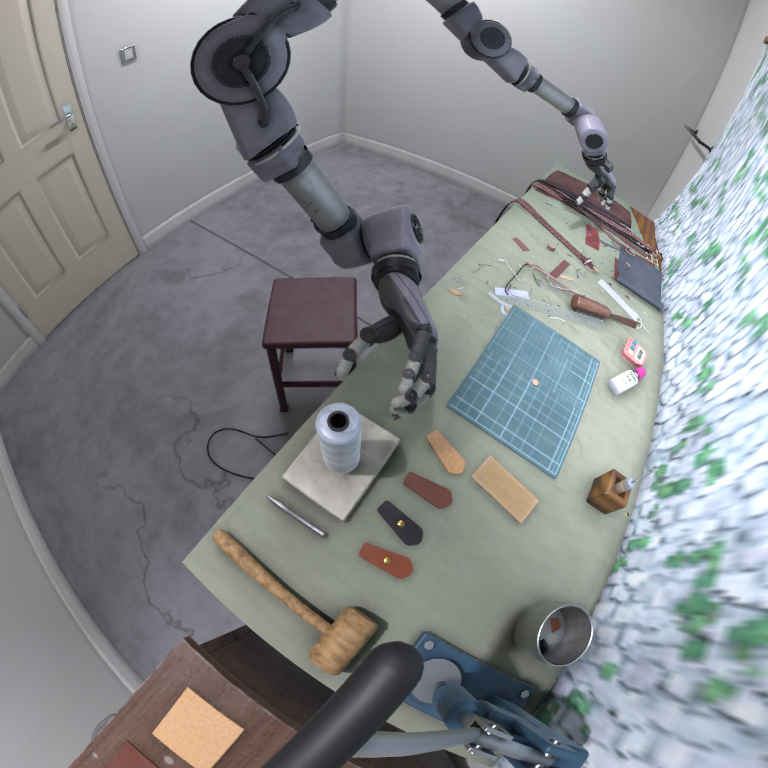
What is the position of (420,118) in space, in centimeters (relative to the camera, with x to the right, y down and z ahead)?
(26.5, -193.1, 207.2)

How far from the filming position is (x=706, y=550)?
0.898 feet

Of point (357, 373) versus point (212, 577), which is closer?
point (212, 577)

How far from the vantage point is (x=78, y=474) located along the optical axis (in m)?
1.08

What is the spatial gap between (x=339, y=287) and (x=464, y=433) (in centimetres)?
72.0

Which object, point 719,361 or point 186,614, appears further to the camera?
point 186,614

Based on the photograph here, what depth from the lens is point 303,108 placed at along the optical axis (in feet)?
6.68

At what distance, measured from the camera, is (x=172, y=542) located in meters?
1.03

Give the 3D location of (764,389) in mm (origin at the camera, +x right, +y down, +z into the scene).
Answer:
(537, 8, 293)

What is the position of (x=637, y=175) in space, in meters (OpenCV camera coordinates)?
(1.513, -1.245, 1.478)

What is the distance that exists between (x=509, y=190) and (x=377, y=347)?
7.155 feet

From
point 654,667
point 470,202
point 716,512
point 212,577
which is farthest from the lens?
point 470,202

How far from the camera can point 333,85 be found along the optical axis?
2.07m

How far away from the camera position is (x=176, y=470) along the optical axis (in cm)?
116.2

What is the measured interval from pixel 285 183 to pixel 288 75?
2.38m

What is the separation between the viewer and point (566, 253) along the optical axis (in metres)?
0.84

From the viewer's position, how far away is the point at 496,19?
1.22 metres

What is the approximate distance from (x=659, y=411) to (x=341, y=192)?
2213 mm

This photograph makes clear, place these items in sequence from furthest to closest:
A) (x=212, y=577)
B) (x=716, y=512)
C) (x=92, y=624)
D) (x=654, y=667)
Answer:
1. (x=92, y=624)
2. (x=212, y=577)
3. (x=716, y=512)
4. (x=654, y=667)

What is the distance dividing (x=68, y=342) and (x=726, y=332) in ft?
8.42

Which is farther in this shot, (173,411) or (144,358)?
(144,358)

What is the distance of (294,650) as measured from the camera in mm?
374

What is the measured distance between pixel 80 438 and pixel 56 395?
0.35 metres
